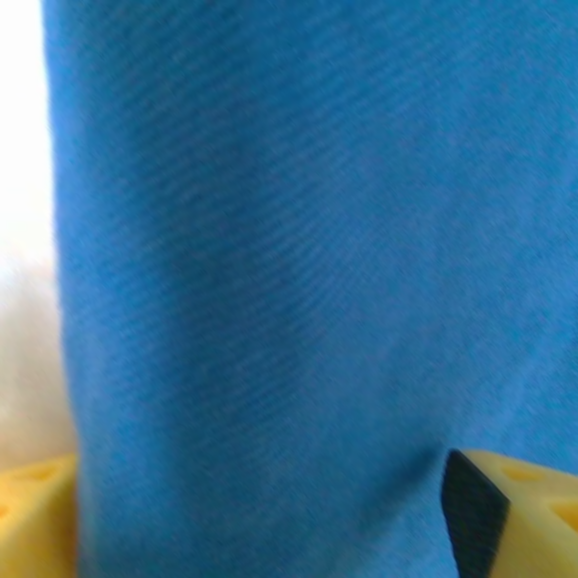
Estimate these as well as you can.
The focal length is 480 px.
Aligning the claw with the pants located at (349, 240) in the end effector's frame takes 0.4 in to the right and 1.8 in up.
